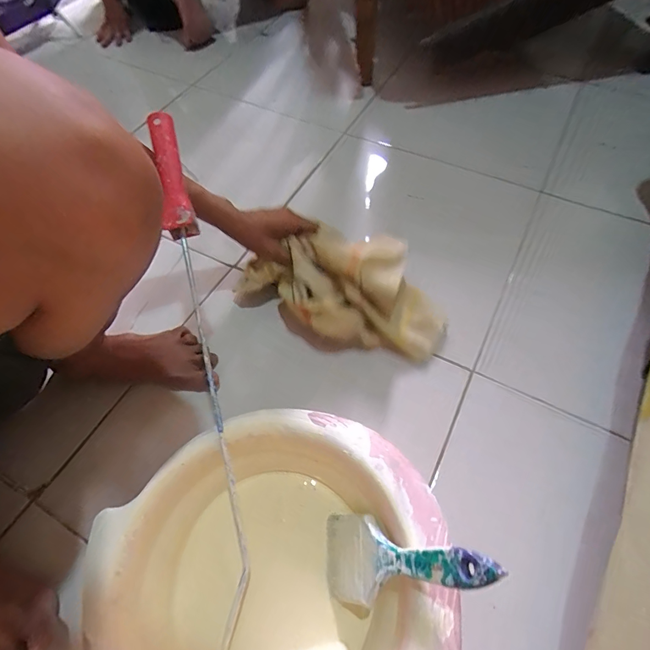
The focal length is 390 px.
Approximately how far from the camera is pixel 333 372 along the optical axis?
56.2 cm

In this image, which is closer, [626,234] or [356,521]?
[356,521]

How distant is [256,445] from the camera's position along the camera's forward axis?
0.400m

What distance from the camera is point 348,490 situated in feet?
1.296

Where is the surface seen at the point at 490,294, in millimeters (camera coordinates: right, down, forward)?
(479, -89, 1127)

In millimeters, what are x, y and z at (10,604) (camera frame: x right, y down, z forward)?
(-297, 264, 366)

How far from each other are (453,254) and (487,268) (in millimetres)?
98

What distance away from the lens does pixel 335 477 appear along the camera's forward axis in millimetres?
402

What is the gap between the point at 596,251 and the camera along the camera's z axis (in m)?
0.820

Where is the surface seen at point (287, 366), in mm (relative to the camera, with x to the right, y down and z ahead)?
(-56, 62, 583)

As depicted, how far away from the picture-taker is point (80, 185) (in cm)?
17.7

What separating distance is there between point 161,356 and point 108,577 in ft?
0.829

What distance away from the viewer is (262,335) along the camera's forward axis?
0.579 meters

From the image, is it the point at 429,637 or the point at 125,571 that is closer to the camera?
the point at 429,637

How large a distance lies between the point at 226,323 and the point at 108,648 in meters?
0.379

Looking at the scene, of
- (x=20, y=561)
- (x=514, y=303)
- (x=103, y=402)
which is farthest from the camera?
(x=514, y=303)

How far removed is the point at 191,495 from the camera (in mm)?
379

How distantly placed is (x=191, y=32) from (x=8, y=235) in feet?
3.303

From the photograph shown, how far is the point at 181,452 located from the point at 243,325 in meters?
0.242

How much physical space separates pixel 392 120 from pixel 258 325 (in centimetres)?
55.6

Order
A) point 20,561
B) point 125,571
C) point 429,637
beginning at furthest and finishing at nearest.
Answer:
point 20,561
point 125,571
point 429,637

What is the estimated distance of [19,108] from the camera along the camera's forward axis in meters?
0.166
